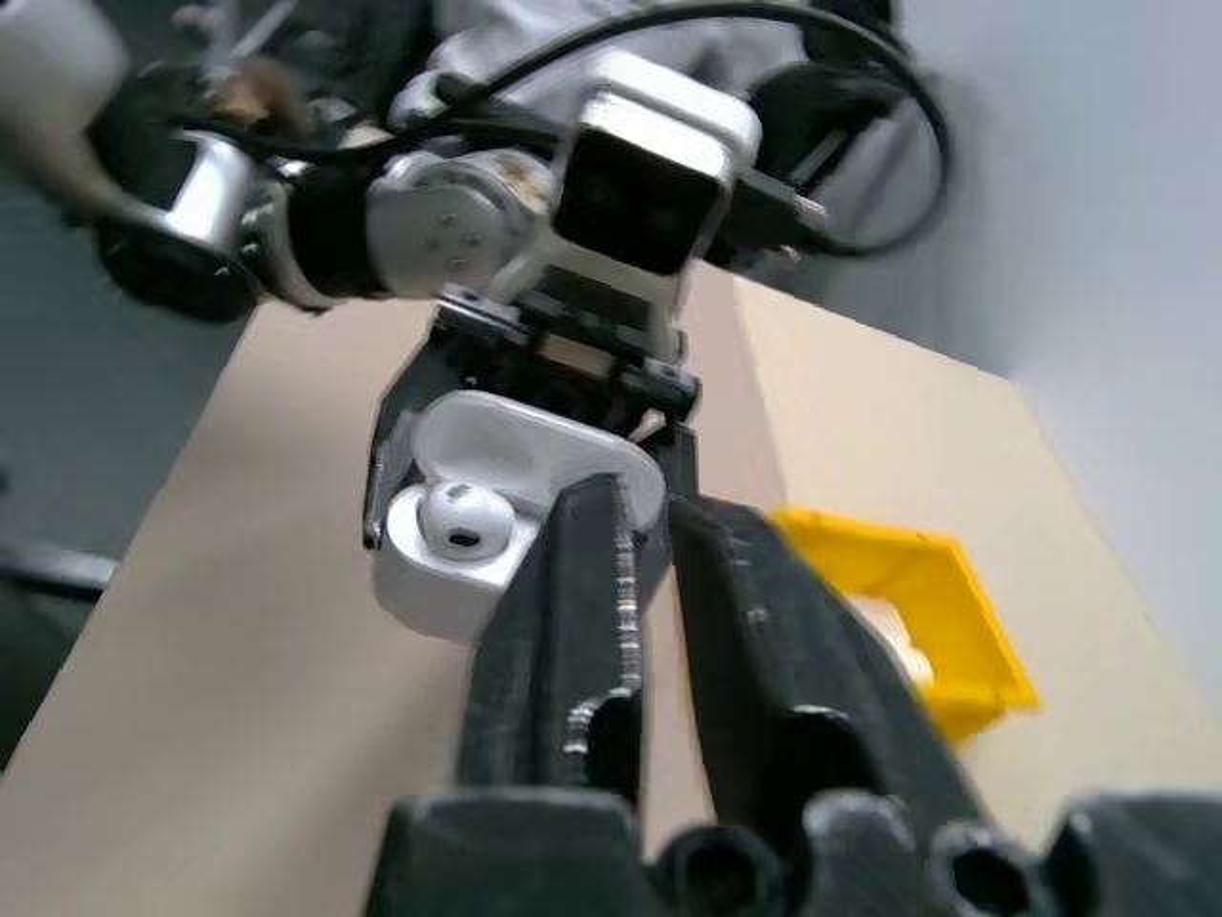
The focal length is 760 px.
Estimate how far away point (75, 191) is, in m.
0.301
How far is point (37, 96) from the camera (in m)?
0.271
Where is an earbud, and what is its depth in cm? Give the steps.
Position in the image: (464, 520)
Opposite edges: (419, 522), (514, 522)
Span in the image = 514 - 419 = 95 px
True span ~ 1.9 cm
Depth = focal length * true span / span in the image = 760 * 1.9 / 95 = 15.2 cm
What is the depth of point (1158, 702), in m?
0.658
